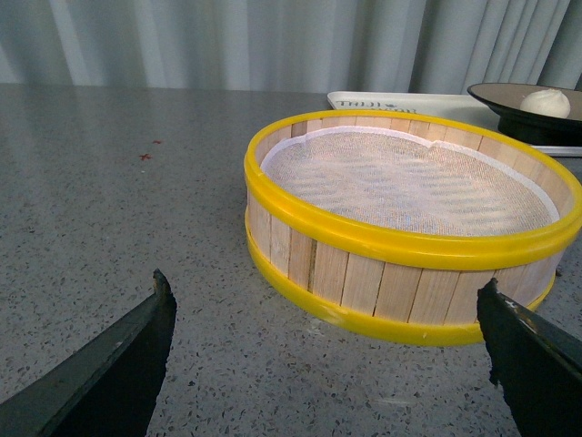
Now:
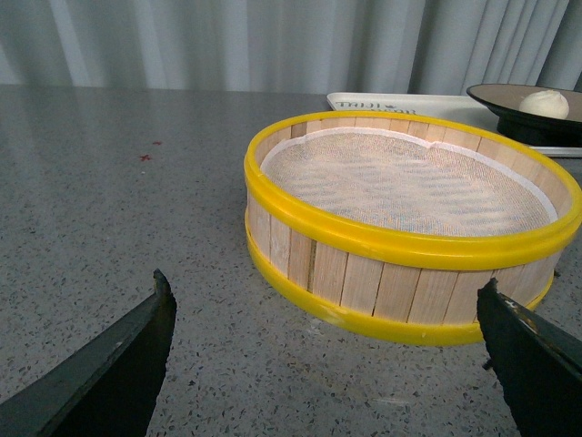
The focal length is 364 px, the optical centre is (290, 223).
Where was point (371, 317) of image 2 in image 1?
[372, 317]
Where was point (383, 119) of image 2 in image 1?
[384, 118]
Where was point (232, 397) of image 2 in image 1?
[232, 397]
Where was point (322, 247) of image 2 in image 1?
[322, 246]
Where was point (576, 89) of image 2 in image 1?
[577, 88]
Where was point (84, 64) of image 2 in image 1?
[83, 63]
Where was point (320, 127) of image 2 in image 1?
[321, 126]
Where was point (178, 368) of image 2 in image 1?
[178, 368]
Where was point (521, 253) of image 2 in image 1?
[523, 253]
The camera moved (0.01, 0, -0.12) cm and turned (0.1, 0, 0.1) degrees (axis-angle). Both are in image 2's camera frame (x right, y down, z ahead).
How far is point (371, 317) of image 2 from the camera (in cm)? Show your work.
Match in image 1: (372, 317)
Lens distortion: small
With the camera's turn undone = (372, 317) rotated by (-0.1, 0, -0.1) degrees = (372, 318)
Disparity in x = 372 - 371 = 1 px, too small to triangulate
Estimated depth ≈ 19.2 cm
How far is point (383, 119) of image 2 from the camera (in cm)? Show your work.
Match in image 1: (384, 118)
Lens distortion: small
With the camera's turn undone = (384, 118) rotated by (-0.1, 0, -0.1) degrees = (384, 119)
Disparity in x = 384 - 383 = 1 px, too small to triangulate
Estimated depth ≈ 34.8 cm
